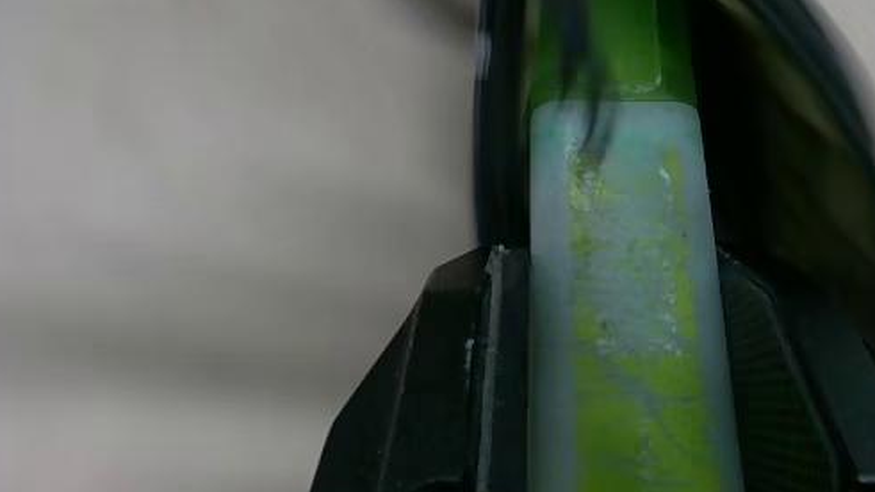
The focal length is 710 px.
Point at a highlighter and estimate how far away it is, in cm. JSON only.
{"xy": [612, 303], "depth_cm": 8.1}
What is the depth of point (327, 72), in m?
0.15
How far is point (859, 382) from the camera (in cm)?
6.5
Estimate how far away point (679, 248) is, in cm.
8.4
